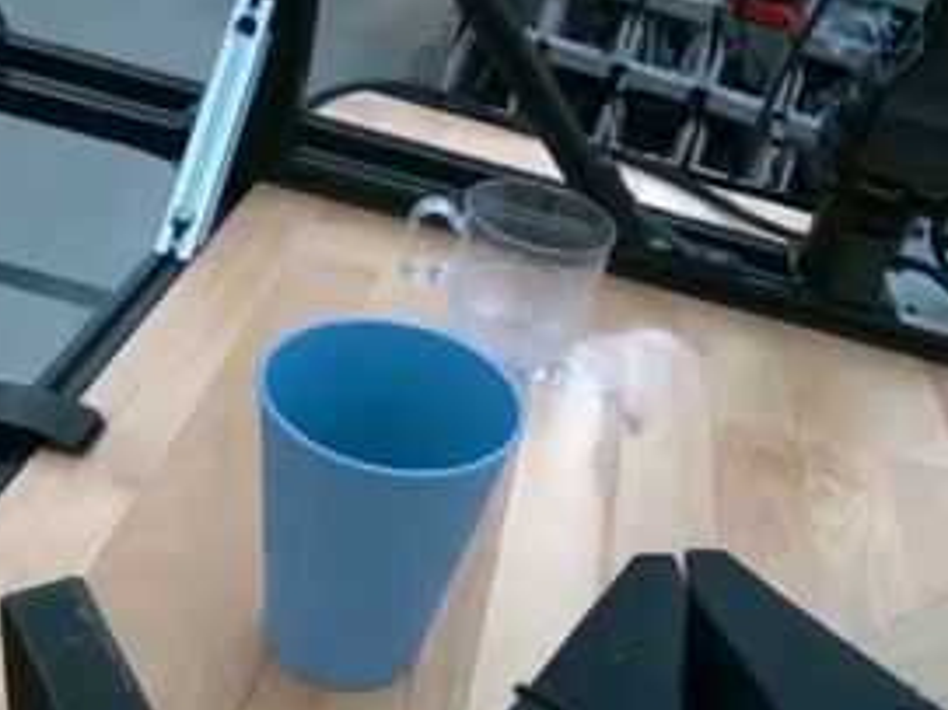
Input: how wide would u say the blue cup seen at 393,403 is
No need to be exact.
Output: 67 mm.
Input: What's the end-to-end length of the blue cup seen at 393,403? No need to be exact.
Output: 119 mm.
